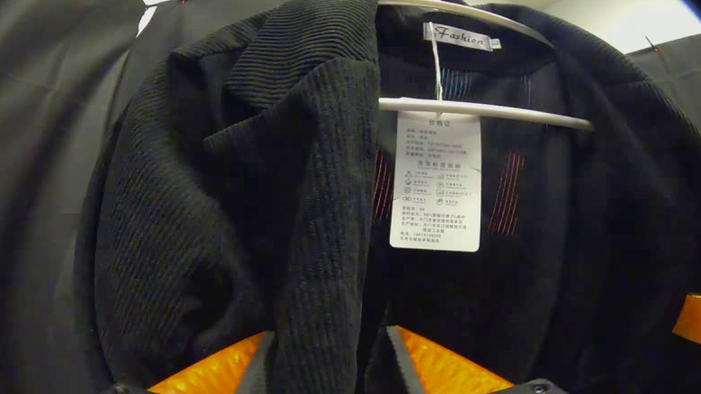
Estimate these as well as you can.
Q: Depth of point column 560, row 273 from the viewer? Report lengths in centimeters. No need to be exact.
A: Around 11 cm.
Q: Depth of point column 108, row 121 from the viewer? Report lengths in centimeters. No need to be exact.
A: Around 65 cm.
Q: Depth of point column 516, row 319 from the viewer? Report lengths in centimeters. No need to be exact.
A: Around 12 cm.
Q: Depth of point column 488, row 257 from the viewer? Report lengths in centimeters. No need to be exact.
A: Around 14 cm.
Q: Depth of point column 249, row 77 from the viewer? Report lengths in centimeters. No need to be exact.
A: Around 14 cm.
